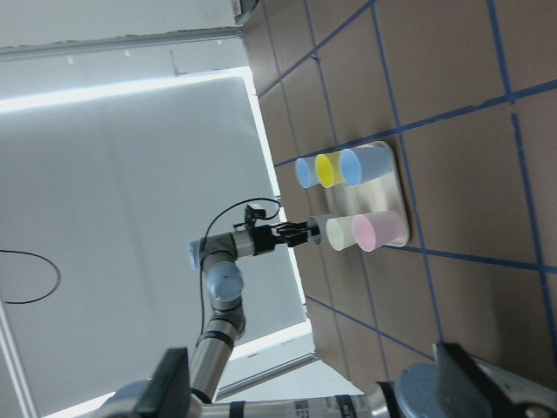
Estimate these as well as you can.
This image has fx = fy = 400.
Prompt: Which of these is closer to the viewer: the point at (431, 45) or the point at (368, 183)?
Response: point at (431, 45)

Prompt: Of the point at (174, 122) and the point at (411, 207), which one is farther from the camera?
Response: point at (174, 122)

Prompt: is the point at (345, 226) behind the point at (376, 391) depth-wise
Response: yes

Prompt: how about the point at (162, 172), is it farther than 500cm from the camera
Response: no

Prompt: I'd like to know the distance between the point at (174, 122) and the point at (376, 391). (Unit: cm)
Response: 203.1

